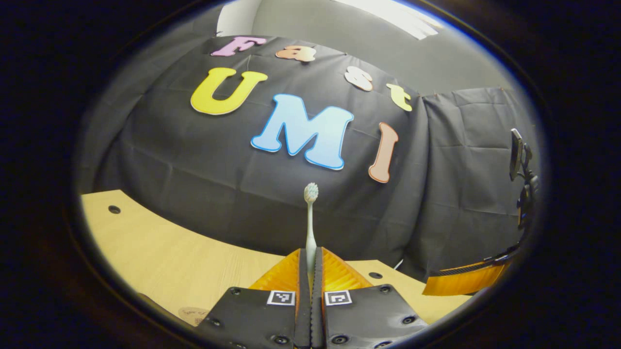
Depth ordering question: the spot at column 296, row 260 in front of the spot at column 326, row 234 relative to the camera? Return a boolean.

true

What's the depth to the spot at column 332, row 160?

roughly 26.0 in

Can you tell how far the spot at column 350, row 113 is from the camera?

roughly 27.2 in

